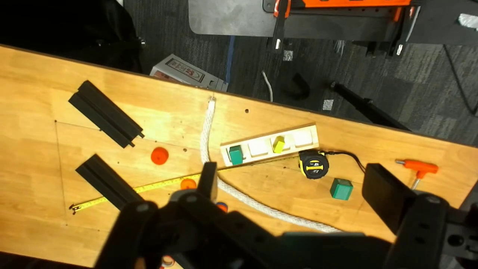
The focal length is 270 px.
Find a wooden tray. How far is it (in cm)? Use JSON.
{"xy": [258, 147], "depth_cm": 61.5}
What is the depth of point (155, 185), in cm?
68.0
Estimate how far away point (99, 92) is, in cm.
58.7
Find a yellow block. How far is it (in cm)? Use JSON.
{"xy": [278, 144], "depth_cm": 59.5}
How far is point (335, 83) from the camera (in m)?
1.42
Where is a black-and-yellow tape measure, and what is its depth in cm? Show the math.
Position in the image: (313, 165)
Opposite edges: (313, 150), (315, 179)
Size in pixels = √((315 - 313)² + (179 - 150)²) = 29 px
Real size ≈ 6.4 cm
Distance from the camera = focal length × real size / size in pixels = 270 × 6.4 / 29 = 59.6 cm
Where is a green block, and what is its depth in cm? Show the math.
Position in the image: (341, 189)
Opposite edges: (332, 186), (351, 192)
Size in pixels = √((351 - 332)² + (192 - 186)²) = 20 px
Real size ≈ 4.3 cm
Distance from the camera = focal length × real size / size in pixels = 270 × 4.3 / 20 = 58.0 cm
